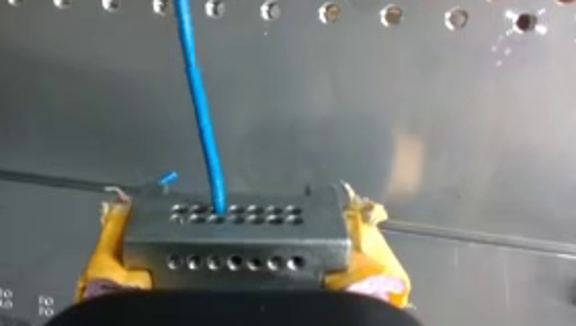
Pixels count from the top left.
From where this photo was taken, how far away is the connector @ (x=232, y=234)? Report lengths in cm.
11.6 cm

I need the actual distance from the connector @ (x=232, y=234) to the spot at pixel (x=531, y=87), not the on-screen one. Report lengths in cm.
12.9 cm

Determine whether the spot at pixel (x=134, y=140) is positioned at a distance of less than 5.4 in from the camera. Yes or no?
no

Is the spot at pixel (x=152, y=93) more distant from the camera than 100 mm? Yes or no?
yes

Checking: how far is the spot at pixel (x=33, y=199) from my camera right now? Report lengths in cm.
24.5 cm

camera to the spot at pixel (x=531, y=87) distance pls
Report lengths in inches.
8.0 in

